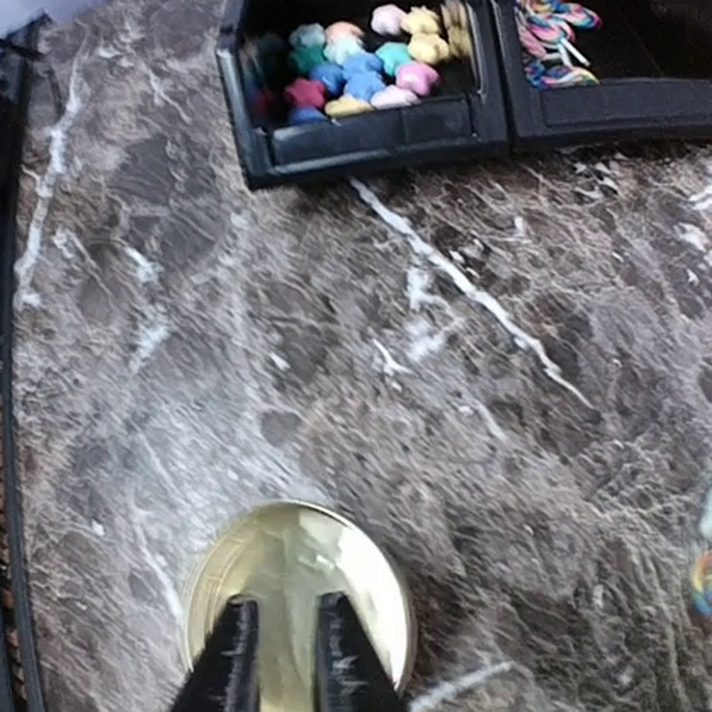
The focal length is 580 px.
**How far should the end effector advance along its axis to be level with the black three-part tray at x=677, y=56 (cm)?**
21.3 cm

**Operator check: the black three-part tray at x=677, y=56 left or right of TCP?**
Right

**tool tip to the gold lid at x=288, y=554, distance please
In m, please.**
0.093 m

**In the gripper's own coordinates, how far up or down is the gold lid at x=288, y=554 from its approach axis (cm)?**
Down 6.2 cm

